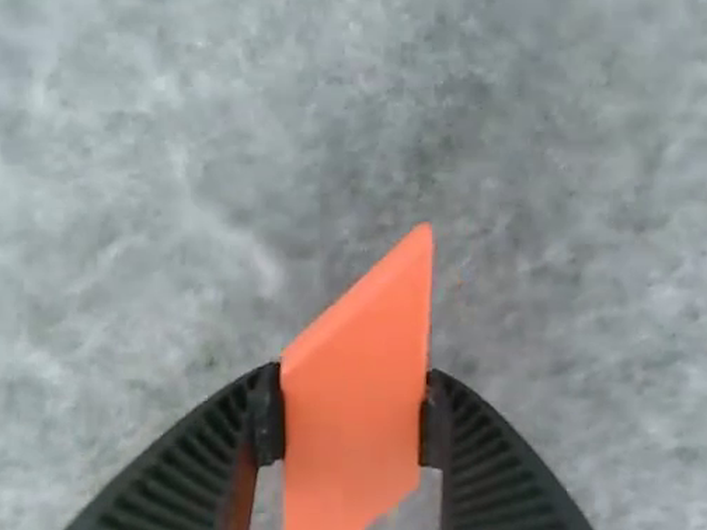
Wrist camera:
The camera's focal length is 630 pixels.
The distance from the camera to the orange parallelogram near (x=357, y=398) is 12.1 centimetres.
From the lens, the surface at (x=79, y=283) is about 15.6 centimetres away.
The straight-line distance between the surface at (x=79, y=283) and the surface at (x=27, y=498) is 5.6 centimetres.
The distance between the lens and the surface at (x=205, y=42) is 15.3 centimetres.
